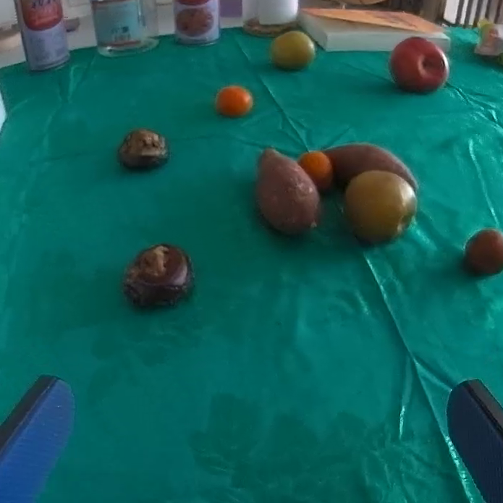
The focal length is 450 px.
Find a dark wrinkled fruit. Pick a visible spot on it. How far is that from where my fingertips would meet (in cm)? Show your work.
Where the fingertips would meet: at (258, 370), depth ≈ 13.1 cm
Dark wrinkled fruit: at (158, 279), depth ≈ 25.1 cm
Forward = object depth - fingertip depth = 25.1 - 13.1 = 12.0 cm
Right of the fingertips ≈ -5.7 cm
Down from the fingertips ≈ -2.0 cm
Total distance = √(forward² + right² + down²) = √(12.0² + (-5.7)² + (-2.0)²) = 13.4 cm
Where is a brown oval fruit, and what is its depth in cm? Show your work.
Pixel: (286, 195)
Edges: (255, 191), (318, 191)
Apparent size = 318 - 255 = 63 px
Actual size ≈ 4.1 cm
Depth = focal length · actual size / apparent size = 450 · 4.1 / 63 = 29.3 cm
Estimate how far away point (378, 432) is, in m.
0.21
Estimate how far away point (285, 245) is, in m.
0.30
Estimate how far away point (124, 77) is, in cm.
49.2
